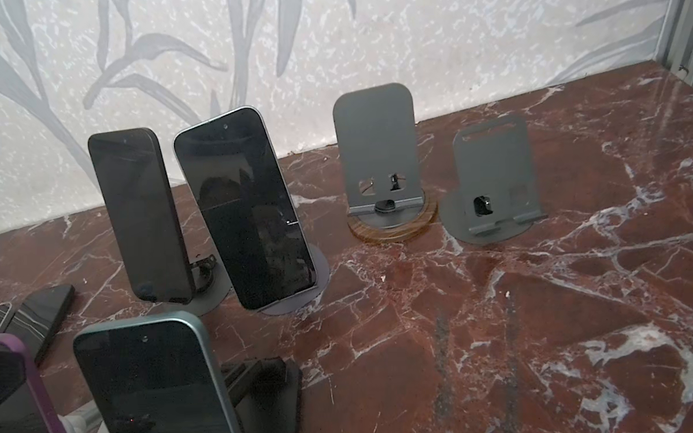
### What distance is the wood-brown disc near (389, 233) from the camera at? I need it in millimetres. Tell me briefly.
About 391mm from the camera.

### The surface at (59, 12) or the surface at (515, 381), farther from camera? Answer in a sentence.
The surface at (59, 12) sits farther back.

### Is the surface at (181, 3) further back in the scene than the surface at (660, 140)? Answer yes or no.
yes

